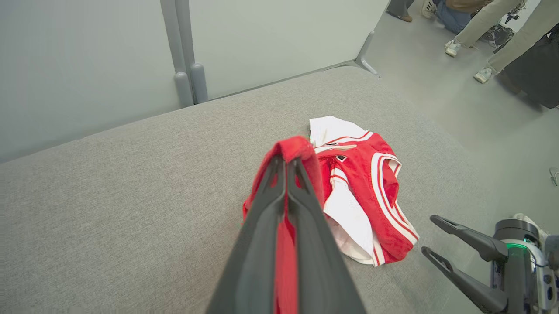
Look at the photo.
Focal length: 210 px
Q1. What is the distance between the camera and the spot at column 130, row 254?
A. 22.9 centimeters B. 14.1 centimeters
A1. A

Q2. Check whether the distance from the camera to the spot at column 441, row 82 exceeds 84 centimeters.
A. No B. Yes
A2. B

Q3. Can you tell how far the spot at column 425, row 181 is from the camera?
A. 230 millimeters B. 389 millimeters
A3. B

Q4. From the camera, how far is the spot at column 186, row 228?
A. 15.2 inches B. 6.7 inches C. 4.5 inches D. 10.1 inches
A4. D

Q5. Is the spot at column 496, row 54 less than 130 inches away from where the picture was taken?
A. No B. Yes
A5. B

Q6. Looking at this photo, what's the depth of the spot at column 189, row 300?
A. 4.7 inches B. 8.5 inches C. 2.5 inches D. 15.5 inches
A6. B

